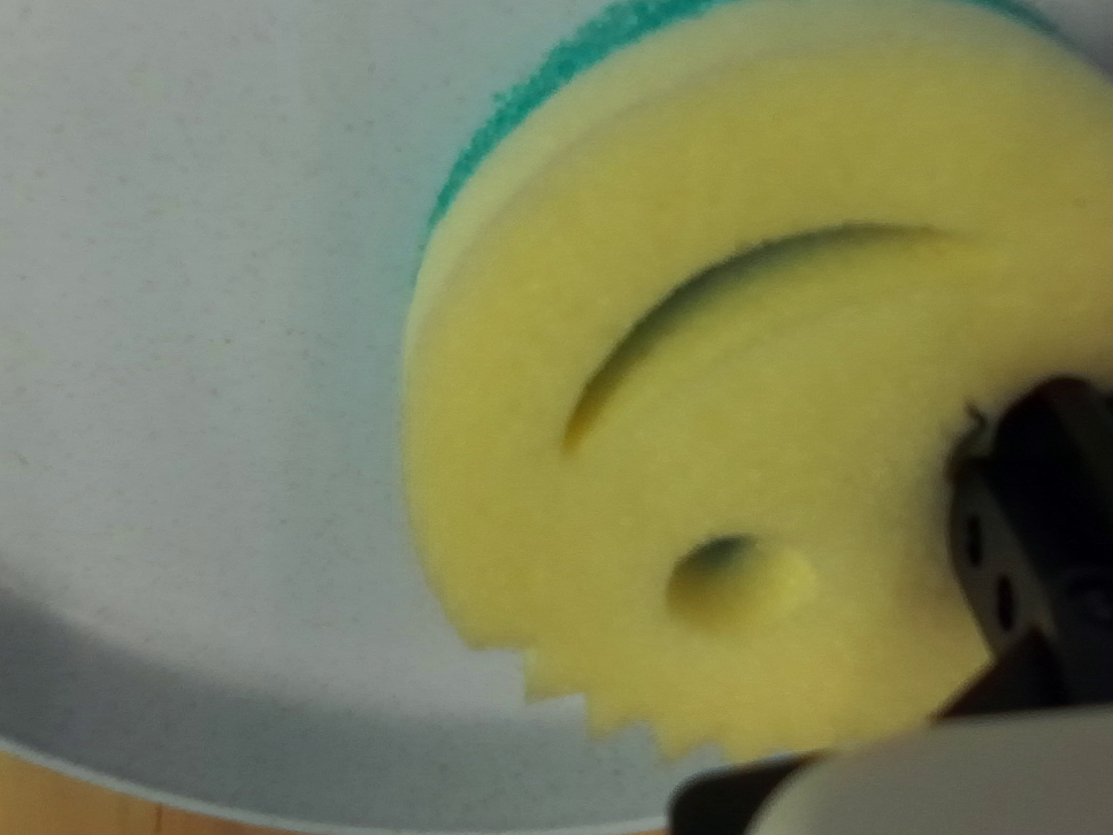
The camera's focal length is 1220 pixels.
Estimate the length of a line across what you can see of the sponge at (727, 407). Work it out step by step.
True size ≈ 9.8 cm
Edges: (526, 680), (1013, 20)
Size in the image = √((1013 − 526)² + (680 − 20)²) = 820 px
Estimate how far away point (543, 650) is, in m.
0.161
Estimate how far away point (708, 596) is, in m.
0.165
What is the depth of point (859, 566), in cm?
15.6
